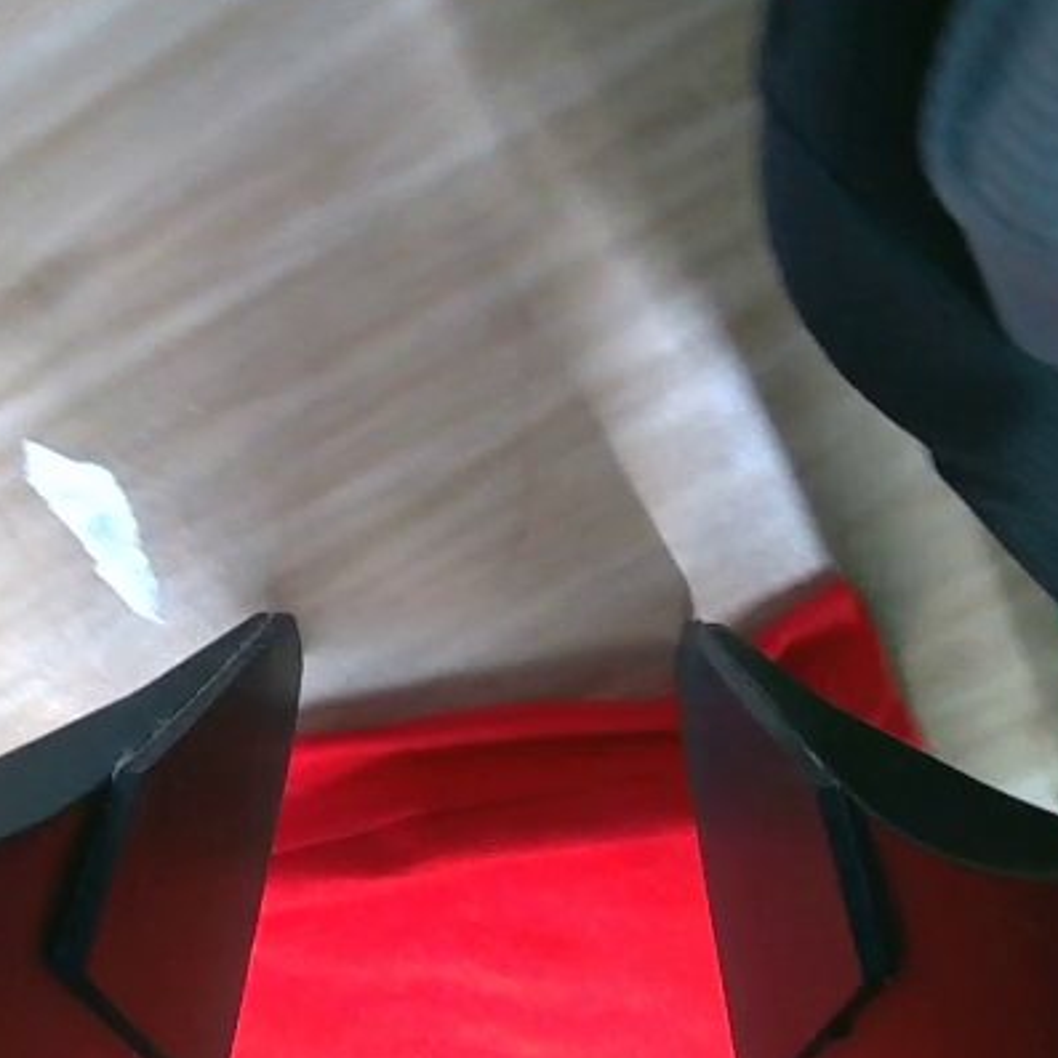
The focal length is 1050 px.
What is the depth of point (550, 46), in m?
0.12
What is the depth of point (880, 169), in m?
0.06
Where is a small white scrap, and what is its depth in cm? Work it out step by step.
Position in the image: (83, 497)
Edge pixels: (46, 448), (161, 598)
Span in pixels = sqrt((161 - 46)^2 + (598 - 448)^2) = 189 px
Real span ≈ 2.6 cm
Distance from the camera = focal length * real span / span in pixels = 1050 * 2.6 / 189 = 14.4 cm
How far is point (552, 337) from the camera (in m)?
0.14
